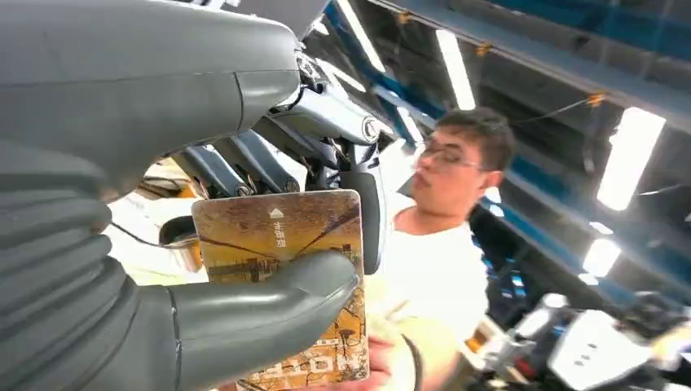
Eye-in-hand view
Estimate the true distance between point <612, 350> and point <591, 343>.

around 0.08 meters

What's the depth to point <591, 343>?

around 1.56 meters

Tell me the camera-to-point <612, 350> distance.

around 1.51 meters

